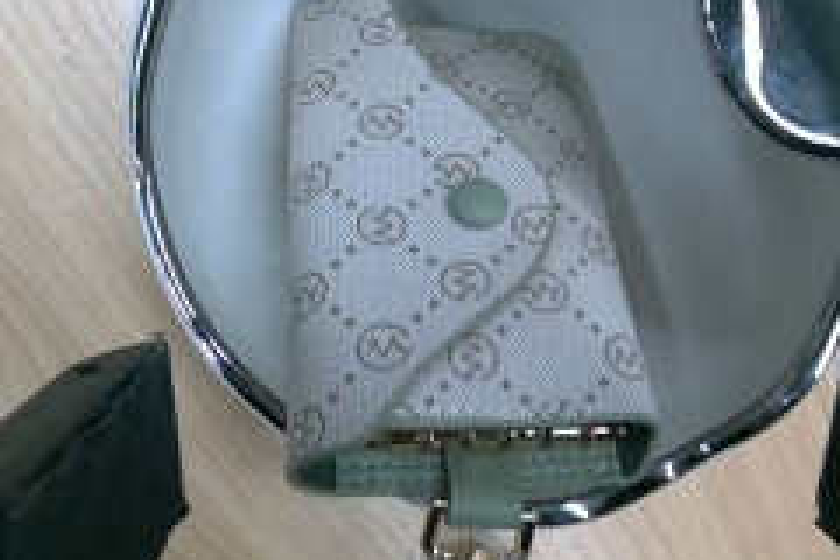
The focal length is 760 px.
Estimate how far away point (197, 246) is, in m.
0.136
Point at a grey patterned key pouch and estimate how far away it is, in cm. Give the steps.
Pixel: (474, 407)
Edges: (292, 327), (631, 327)
Apparent size = 631 − 292 = 339 px
Real size ≈ 5.9 cm
Distance from the camera = focal length × real size / apparent size = 760 × 5.9 / 339 = 13.2 cm
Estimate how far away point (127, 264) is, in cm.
19.2
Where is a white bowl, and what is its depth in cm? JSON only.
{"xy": [715, 8], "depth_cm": 10.4}
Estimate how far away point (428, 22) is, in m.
0.173
